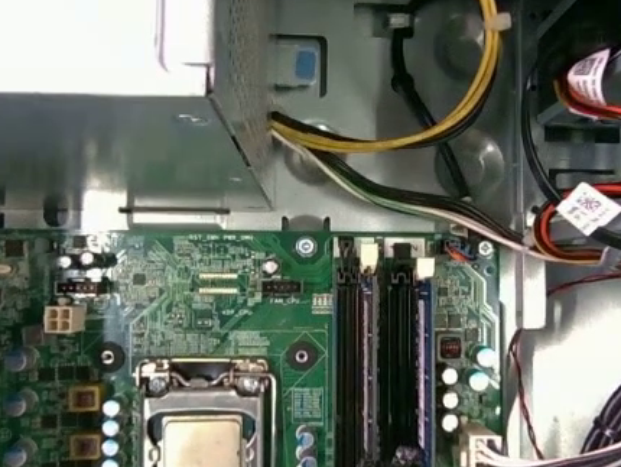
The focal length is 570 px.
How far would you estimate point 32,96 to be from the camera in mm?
92

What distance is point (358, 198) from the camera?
0.24m

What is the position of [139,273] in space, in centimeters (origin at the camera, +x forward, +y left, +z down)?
(22.9, 6.7, 1.6)

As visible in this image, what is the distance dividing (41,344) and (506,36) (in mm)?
230

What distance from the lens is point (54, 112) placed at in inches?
3.94

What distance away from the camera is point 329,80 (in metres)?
0.25

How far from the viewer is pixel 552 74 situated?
197mm

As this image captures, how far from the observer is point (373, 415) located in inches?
8.63

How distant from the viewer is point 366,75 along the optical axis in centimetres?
24.7

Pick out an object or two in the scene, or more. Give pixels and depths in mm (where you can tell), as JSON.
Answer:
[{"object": "cables", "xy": [488, 48]}, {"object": "motherboard", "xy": [250, 326], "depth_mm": 227}]

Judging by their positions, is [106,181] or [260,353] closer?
[106,181]

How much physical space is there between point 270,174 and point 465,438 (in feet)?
0.40

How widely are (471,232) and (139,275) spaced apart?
13.3cm

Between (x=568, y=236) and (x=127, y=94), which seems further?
(x=568, y=236)

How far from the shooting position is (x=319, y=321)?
0.748 ft

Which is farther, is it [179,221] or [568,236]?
[179,221]

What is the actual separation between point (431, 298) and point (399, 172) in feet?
0.21

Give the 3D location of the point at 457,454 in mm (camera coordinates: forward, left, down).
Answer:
(214, -57, 86)
